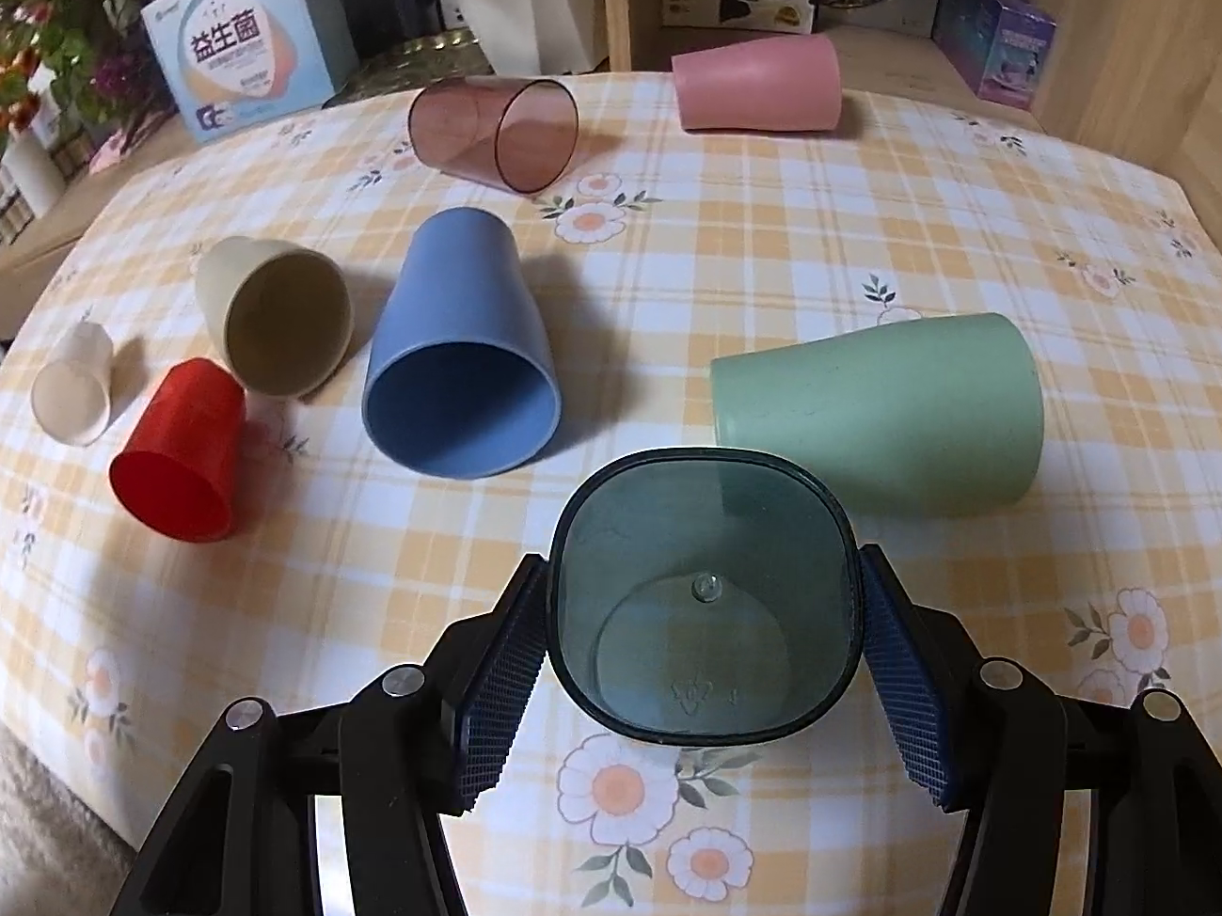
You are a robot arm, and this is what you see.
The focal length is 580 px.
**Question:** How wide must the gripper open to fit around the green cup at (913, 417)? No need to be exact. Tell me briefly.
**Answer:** The green cup at (913, 417): about 6cm.

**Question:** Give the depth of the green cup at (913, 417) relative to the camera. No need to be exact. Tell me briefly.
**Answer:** Roughly 17cm.

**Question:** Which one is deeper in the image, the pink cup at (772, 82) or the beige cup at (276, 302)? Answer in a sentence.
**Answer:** The pink cup sits farther back.

